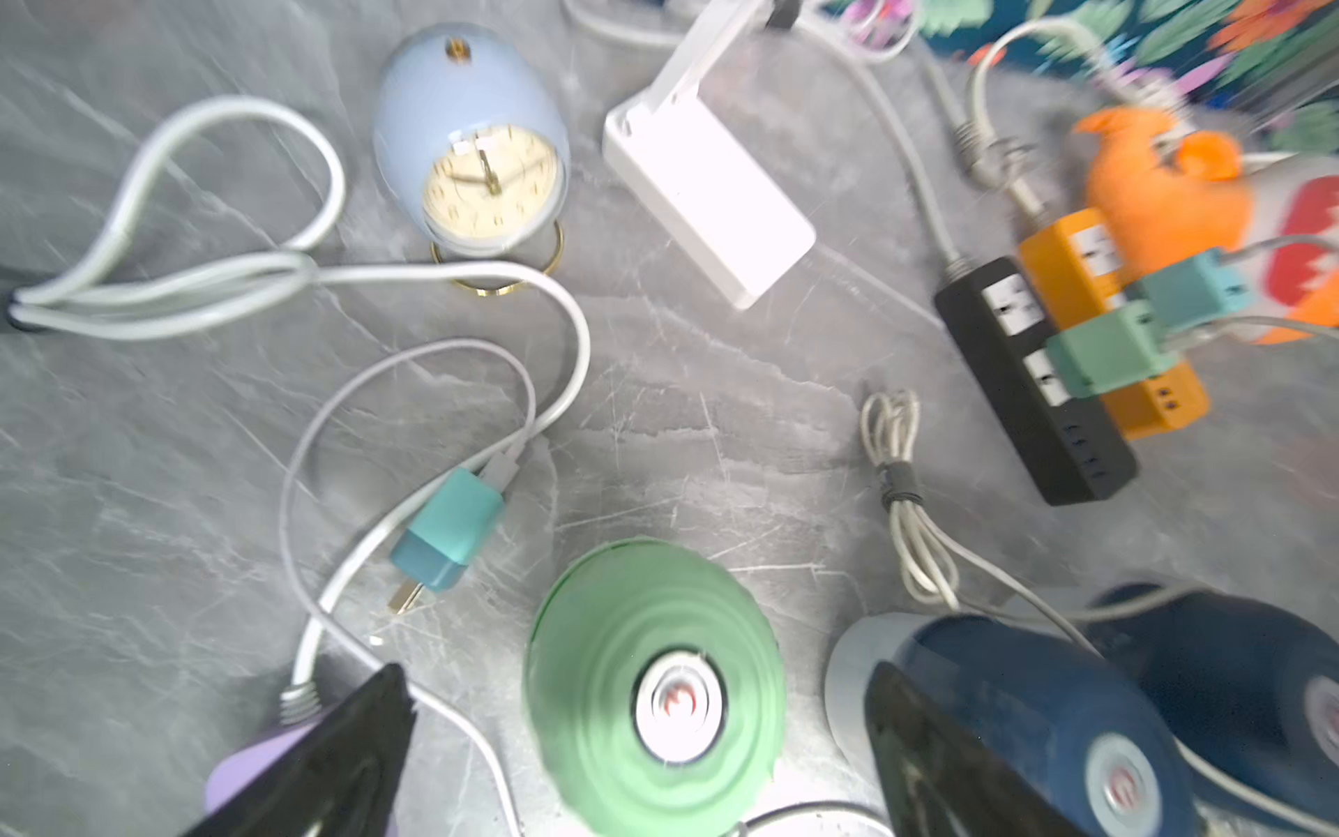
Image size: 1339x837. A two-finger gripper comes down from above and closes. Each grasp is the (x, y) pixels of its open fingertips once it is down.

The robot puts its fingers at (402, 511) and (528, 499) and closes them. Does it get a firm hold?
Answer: Yes

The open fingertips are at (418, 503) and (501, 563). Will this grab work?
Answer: Yes

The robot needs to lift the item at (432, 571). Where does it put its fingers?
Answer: [[416, 501], [504, 563]]

